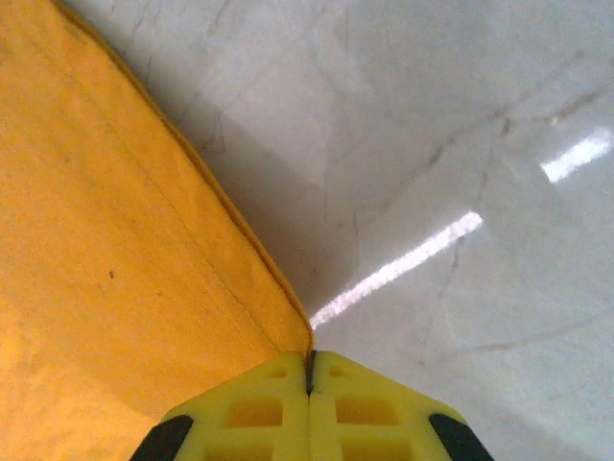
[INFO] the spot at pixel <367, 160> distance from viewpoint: 10.3 centimeters.
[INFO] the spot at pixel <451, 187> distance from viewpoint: 10.1 centimeters.
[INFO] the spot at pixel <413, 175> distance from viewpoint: 10.2 centimeters.
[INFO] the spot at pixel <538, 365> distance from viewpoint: 12.2 centimeters.
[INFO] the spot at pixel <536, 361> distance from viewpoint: 12.1 centimeters.
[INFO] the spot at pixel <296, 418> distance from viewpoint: 6.2 centimeters.
